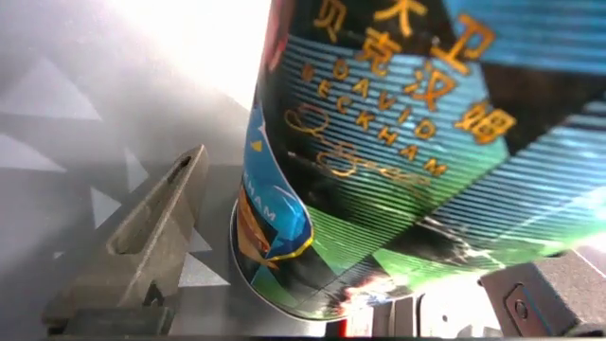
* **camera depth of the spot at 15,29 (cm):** 10.8
